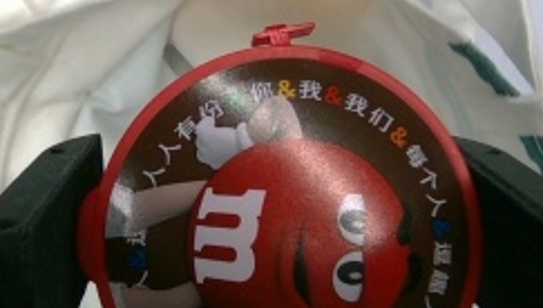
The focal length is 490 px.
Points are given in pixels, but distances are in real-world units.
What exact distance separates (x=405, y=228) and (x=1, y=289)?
0.056 meters

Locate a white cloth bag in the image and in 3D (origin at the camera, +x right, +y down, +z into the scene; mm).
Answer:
(34, 68), at (-95, -35, 186)

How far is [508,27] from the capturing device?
0.664 ft

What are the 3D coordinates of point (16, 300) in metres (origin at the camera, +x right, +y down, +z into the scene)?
(-0.034, 0.019, 0.062)

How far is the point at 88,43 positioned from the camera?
19.4 centimetres

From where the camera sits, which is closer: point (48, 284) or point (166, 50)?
point (48, 284)

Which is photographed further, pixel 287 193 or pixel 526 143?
pixel 526 143

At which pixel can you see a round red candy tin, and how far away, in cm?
[280, 224], 6.9 cm

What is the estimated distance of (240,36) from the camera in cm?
21.3

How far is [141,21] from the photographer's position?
20.0cm

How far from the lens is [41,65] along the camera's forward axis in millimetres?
189

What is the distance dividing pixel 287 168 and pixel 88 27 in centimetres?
15.1

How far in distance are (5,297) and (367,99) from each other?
0.056 meters

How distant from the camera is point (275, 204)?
0.069m

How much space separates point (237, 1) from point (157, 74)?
0.051 meters

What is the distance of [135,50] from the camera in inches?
8.26

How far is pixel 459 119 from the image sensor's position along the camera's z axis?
0.210 metres

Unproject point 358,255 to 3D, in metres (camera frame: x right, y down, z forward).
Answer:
(0.012, 0.014, 0.071)

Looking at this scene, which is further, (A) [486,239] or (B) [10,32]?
(B) [10,32]
